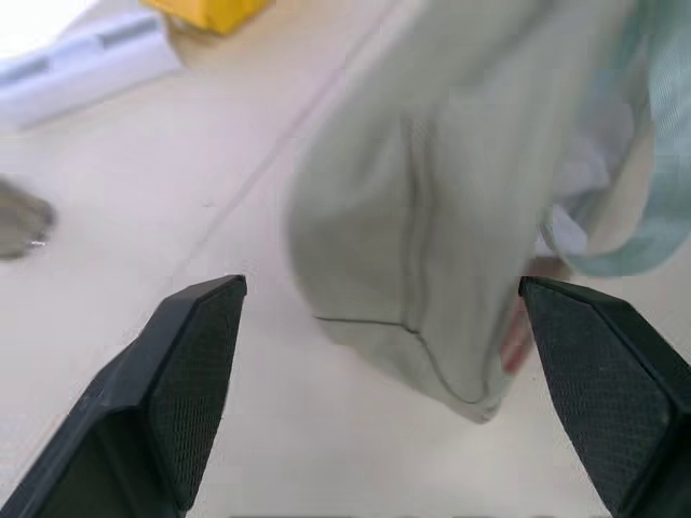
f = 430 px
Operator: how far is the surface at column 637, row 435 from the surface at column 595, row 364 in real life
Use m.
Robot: 0.013 m
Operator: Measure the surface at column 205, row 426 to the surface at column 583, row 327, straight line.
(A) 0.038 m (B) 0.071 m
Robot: (B) 0.071 m
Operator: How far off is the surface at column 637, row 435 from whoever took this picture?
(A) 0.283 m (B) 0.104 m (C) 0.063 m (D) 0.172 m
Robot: (C) 0.063 m
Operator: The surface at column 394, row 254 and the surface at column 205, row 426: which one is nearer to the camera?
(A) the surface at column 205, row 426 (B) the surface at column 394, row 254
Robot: (A) the surface at column 205, row 426
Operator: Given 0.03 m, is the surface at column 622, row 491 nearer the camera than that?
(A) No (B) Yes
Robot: (A) No
